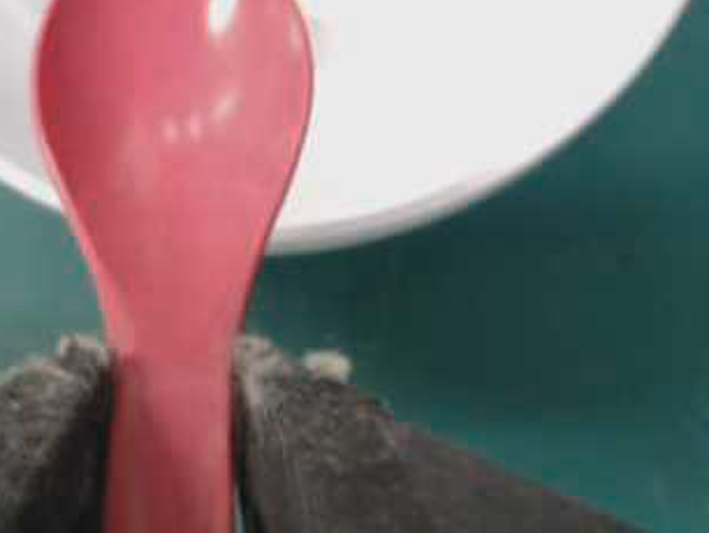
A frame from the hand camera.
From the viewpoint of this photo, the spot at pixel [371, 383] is 0.30 meters away.
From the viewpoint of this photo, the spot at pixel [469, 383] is 0.30 meters away.
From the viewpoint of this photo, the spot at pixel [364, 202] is 0.25 meters away.
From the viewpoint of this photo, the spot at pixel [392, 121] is 0.30 meters away.
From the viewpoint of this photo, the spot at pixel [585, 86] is 0.26 meters away.
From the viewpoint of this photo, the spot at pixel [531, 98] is 0.27 meters away.
